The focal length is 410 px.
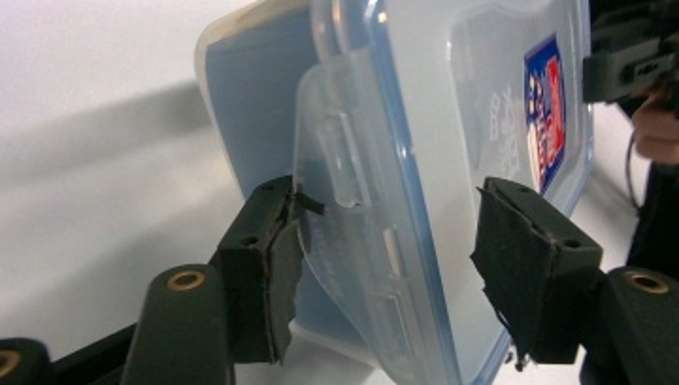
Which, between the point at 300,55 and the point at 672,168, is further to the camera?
the point at 672,168

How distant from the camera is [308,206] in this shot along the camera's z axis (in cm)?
10.0

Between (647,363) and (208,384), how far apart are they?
5.7cm

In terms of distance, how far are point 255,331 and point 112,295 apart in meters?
0.08

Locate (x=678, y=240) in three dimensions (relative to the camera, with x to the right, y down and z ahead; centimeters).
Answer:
(30.0, 4.3, 35.0)

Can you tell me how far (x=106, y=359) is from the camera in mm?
66

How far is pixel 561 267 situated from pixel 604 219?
0.30m

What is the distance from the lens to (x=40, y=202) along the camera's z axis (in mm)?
132

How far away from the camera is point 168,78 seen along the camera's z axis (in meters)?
0.18

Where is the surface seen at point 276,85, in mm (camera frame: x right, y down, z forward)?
(-15, -25, 97)

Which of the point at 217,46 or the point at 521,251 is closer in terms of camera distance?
the point at 521,251

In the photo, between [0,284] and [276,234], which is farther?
[0,284]

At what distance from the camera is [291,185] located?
102 mm

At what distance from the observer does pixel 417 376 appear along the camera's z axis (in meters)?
0.10

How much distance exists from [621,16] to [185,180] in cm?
28.0

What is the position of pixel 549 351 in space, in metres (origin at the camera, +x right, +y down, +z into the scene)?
(0.041, 0.031, 0.078)

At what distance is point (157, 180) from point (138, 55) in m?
0.06

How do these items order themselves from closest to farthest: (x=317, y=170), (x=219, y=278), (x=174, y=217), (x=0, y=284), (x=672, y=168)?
1. (x=219, y=278)
2. (x=317, y=170)
3. (x=0, y=284)
4. (x=174, y=217)
5. (x=672, y=168)

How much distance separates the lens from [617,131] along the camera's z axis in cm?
43.3

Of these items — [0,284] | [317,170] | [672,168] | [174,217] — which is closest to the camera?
[317,170]

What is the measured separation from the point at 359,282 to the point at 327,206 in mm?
21

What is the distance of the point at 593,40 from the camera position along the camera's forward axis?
0.792 ft

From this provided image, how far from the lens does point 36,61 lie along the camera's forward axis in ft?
0.51
